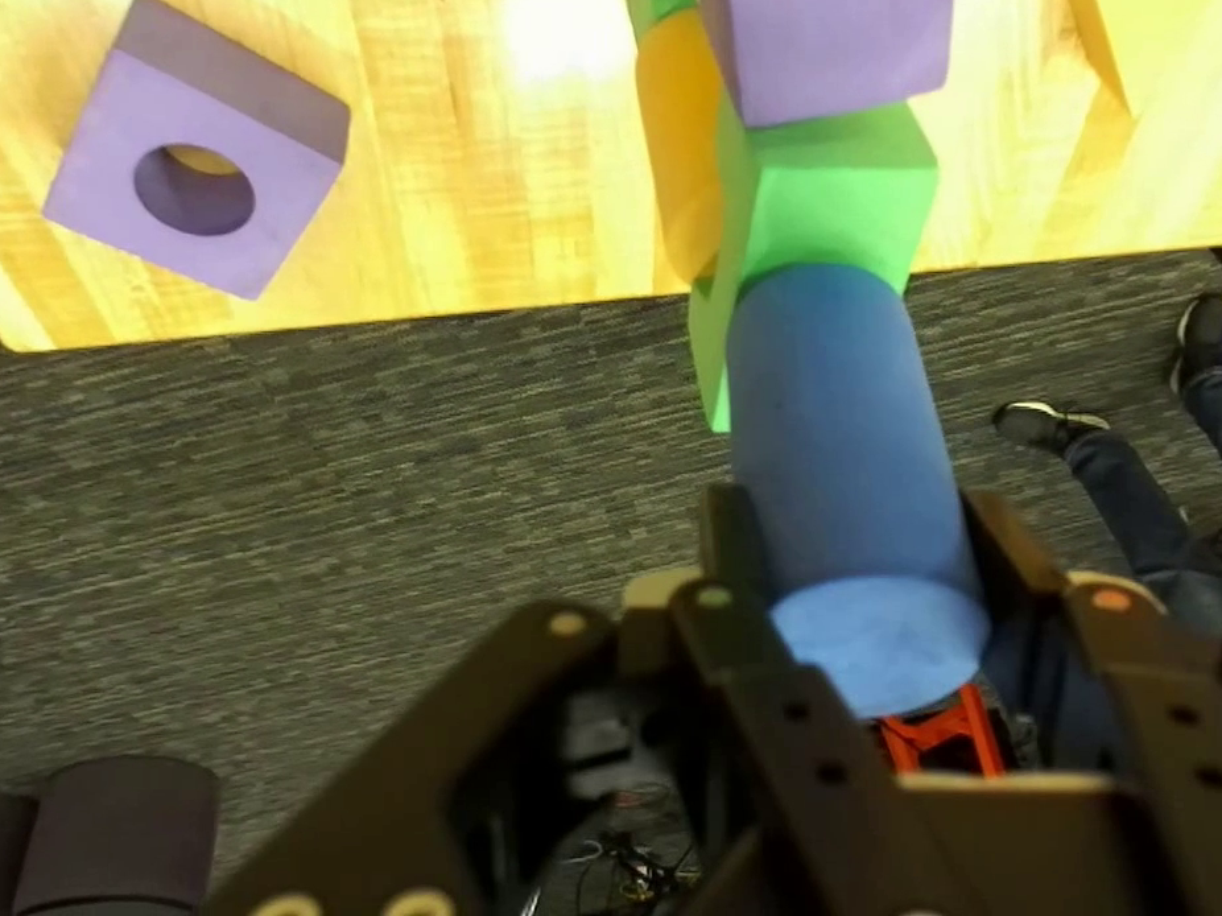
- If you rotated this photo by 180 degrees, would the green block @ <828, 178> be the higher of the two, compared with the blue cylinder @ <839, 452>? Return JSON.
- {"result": "no"}
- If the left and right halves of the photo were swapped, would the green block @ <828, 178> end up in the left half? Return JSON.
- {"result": "yes"}
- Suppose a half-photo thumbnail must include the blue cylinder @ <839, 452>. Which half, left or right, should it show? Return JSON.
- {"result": "right"}
